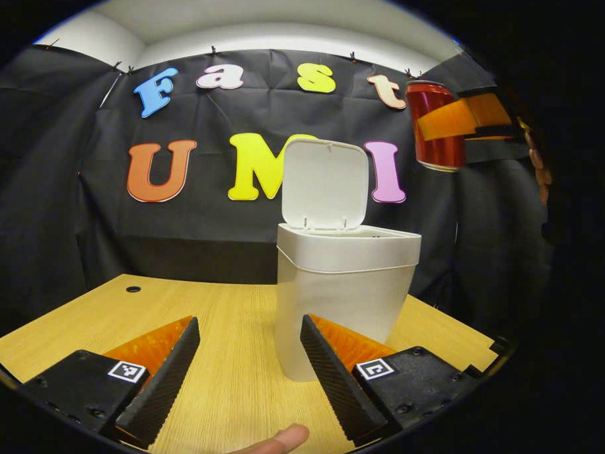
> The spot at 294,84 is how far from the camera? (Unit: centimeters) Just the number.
74.2
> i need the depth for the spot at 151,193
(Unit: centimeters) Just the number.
61.0
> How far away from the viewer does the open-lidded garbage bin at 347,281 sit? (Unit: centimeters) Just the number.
22.8
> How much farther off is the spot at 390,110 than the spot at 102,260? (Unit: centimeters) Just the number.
25.2
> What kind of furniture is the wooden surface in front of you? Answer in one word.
Table
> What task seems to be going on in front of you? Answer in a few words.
Throwing away a can
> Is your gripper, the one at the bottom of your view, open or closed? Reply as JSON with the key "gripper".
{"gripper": "open"}
